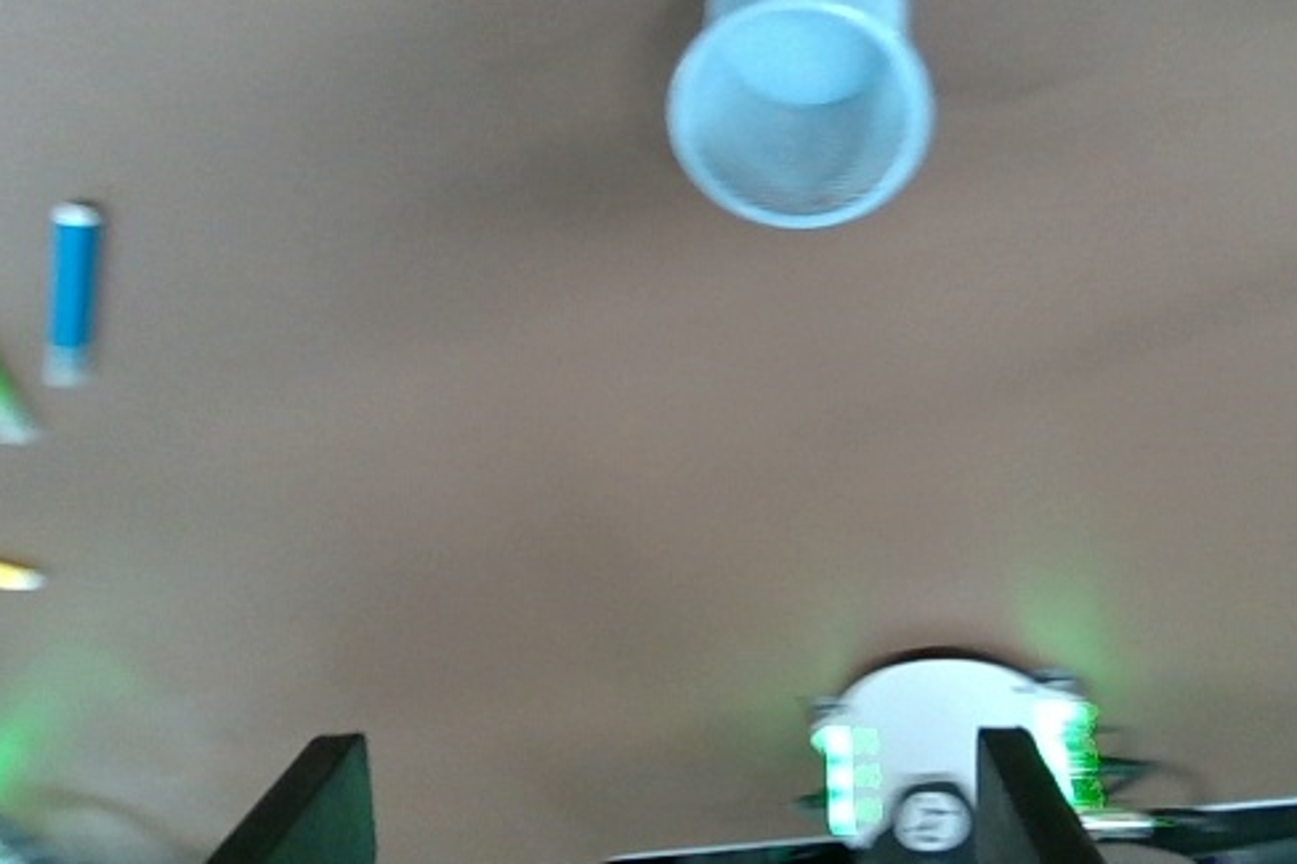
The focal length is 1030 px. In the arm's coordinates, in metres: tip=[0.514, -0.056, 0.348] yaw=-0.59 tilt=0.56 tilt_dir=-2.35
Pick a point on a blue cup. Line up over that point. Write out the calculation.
Blue cup: pixel (798, 107)
Spot straight below the gripper: (796, 14)
Gap right in the picture ≈ 0.002 m
Gap up in the picture ≈ -0.041 m
Picture right, in the arm's axes = (cos(yaw), sin(yaw)) = (cos(-0.59), sin(-0.59)) = (0.831, -0.556)
Picture up, in the arm's axes = (-sin(yaw), cos(yaw)) = (0.556, 0.831)
Move = gap right * picture right + gap up * picture up = 0.002 * (0.831, -0.556) + (-0.041) * (0.556, 0.831) = (-0.021, -0.035) m
New position = tip + move = (0.514, -0.056) + (-0.021, -0.035) = (0.493, -0.091) m
Distance to move = sqrt((-0.021)^2 + (-0.035)^2) = 0.041 m
Lined up to begin with (within 0.02 m)? 0.041 >= 0.02, so no
